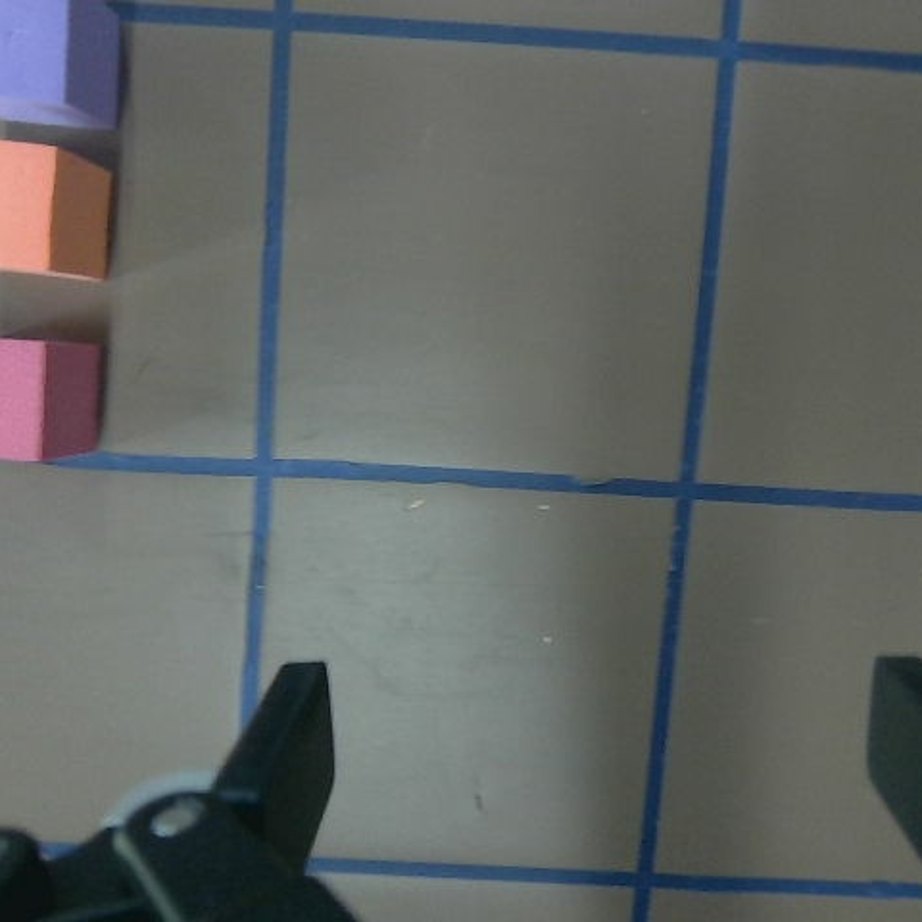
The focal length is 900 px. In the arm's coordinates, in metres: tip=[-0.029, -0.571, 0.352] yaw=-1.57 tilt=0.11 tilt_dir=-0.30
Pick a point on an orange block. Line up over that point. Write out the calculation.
Orange block: pixel (12, 206)
Going straight down, the gripper lands at: (549, 465)
Gap right in the picture ≈ -0.257 m
Gap up in the picture ≈ 0.136 m
Picture right, in the arm's axes = (cos(yaw), sin(yaw)) = (cos(-1.57), sin(-1.57)) = (0.001, -1.000)
Picture up, in the arm's axes = (-sin(yaw), cos(yaw)) = (1.000, 0.001)
Move = gap right × picture right + gap up × picture up = -0.257 × (0.001, -1.000) + 0.136 × (1.000, 0.001) = (0.136, 0.257) m
Target = tip + move = (-0.029, -0.571) + (0.136, 0.257) = (0.107, -0.314) m
Length of the move = √(0.136² + 0.257²) = 0.291 m
Lined up before the move (within 0.02 m)? 0.291 ≥ 0.02, so no
